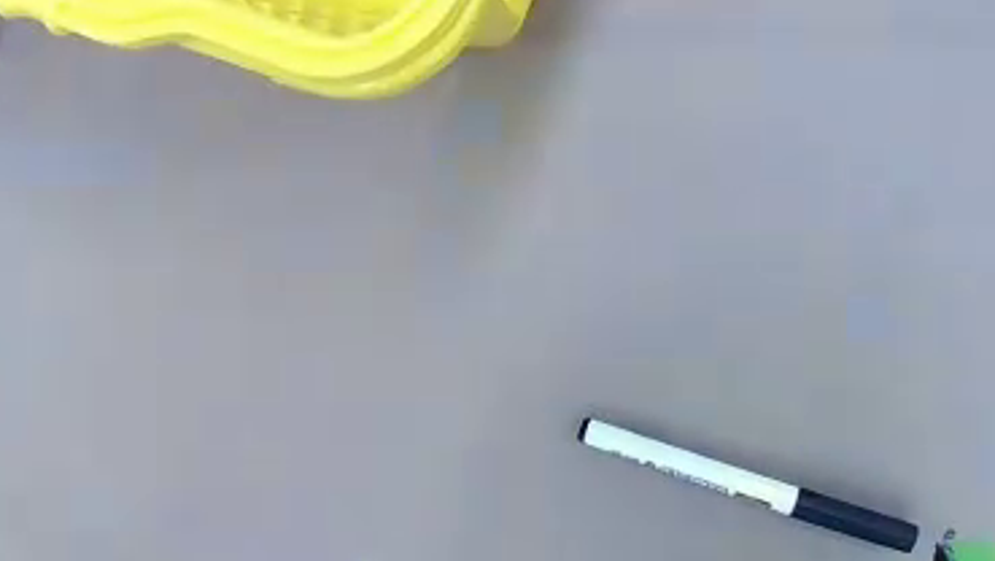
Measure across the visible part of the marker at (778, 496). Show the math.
Actual span: about 13.8 cm
Edge pixels: (580, 430), (915, 542)
Span in the image = sqrt((915 - 580)^2 + (542 - 430)^2) = 353 px
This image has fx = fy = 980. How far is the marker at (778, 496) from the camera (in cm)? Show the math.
Distance = focal length * actual span / span in the image = 980 * 13.8 / 353 = 38.3 cm
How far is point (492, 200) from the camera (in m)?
0.375
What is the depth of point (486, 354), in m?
0.380
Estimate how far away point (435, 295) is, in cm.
38.0
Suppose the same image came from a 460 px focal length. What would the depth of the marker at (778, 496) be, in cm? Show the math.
Distance = focal length * actual span / span in the image = 460 * 13.8 / 353 = 18.0 cm
